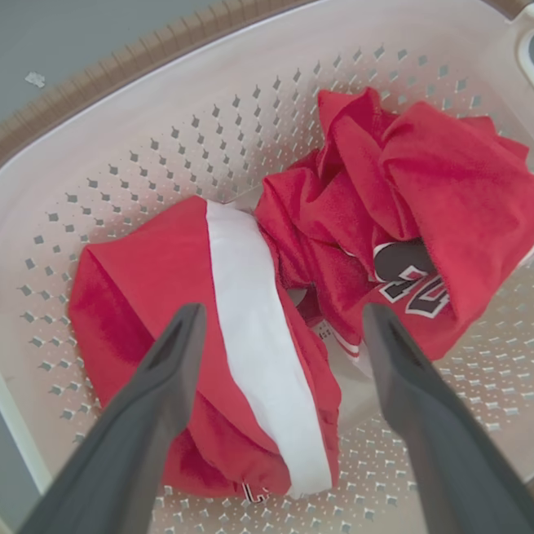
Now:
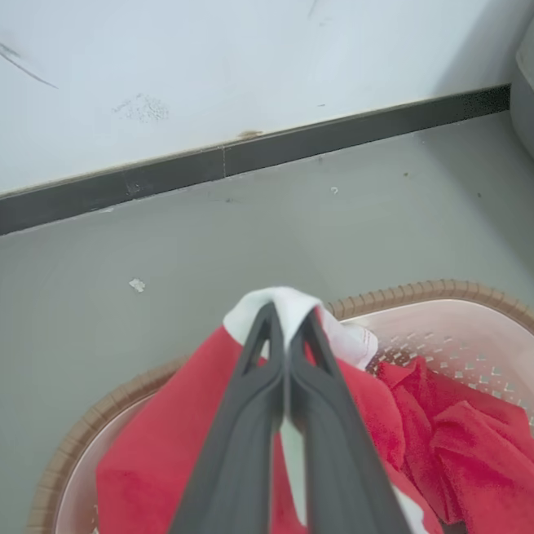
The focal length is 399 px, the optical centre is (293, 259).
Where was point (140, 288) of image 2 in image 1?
[39, 82]
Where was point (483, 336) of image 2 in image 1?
[443, 36]
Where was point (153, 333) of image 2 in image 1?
hidden
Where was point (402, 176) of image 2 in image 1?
out of view
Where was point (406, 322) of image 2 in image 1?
[346, 23]
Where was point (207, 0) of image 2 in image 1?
out of view
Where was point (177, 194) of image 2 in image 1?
out of view
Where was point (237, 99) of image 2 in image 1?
out of view
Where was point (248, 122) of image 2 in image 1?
out of view
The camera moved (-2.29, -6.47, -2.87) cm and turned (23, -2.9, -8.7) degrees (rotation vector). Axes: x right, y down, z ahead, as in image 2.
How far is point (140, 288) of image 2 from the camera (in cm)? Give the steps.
In image 1: (39, 82)
Lens distortion: too large to triangulate
Estimated depth ≈ 40.2 cm
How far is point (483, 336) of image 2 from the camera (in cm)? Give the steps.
In image 1: (443, 36)
Lens distortion: small
With the camera's turn undone = (443, 36) rotated by (-23, 2.9, 8.7) degrees = (466, 236)
Shift in y = 236 - 336 = -100 px
Pixels from centre = 236 - 259 = -23 px
Depth = (focal length · move down - pixels from centre · move ahead) / shift = (399 · (-6.47) - (-23) · (-2.87)) / (-100) = (-2581.53 - 66.01) / (-100) = -2647.54 / (-100) = 26.5 cm
